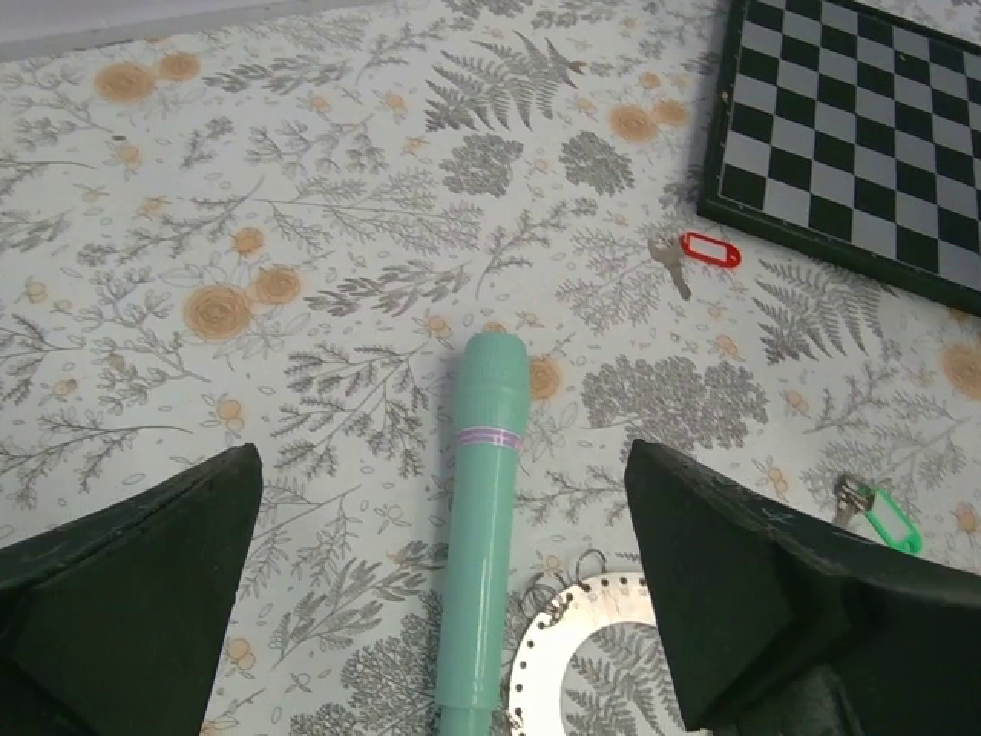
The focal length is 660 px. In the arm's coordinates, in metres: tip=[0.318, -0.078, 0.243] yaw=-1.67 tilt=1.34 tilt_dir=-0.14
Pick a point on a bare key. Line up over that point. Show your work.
Bare key: pixel (666, 252)
Going straight down, the gripper lands at: (381, 599)
Gap right in the picture ≈ 0.196 m
Gap up in the picture ≈ 0.248 m
Picture right, in the arm's axes = (cos(yaw), sin(yaw)) = (cos(-1.67), sin(-1.67)) = (-0.099, -0.995)
Picture up, in the arm's axes = (-sin(yaw), cos(yaw)) = (0.995, -0.099)
Move = gap right · picture right + gap up · picture up = 0.196 · (-0.099, -0.995) + 0.248 · (0.995, -0.099) = (0.227, -0.220) m
Goal = tip + move = (0.318, -0.078) + (0.227, -0.220) = (0.545, -0.298) m
Distance to move = √(0.227² + (-0.220)²) = 0.316 m
Lined up already (within 0.02 m)? 0.316 ≥ 0.02, so no
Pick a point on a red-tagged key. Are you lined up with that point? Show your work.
Red-tagged key: pixel (707, 249)
Going straight down, the gripper lands at: (381, 599)
Gap right in the picture ≈ 0.229 m
Gap up in the picture ≈ 0.252 m
Picture right, in the arm's axes = (cos(yaw), sin(yaw)) = (cos(-1.67), sin(-1.67)) = (-0.099, -0.995)
Picture up, in the arm's axes = (-sin(yaw), cos(yaw)) = (0.995, -0.099)
Move = gap right · picture right + gap up · picture up = 0.229 · (-0.099, -0.995) + 0.252 · (0.995, -0.099) = (0.228, -0.253) m
Goal = tip + move = (0.318, -0.078) + (0.228, -0.253) = (0.546, -0.331) m
Distance to move = √(0.228² + (-0.253)²) = 0.341 m
Lined up (within 0.02 m)? 0.341 ≥ 0.02, so no
